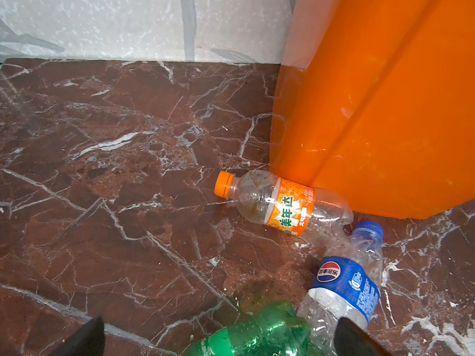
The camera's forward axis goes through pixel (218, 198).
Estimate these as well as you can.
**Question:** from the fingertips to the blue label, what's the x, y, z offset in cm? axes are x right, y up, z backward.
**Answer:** 12.8, -2.3, -14.3

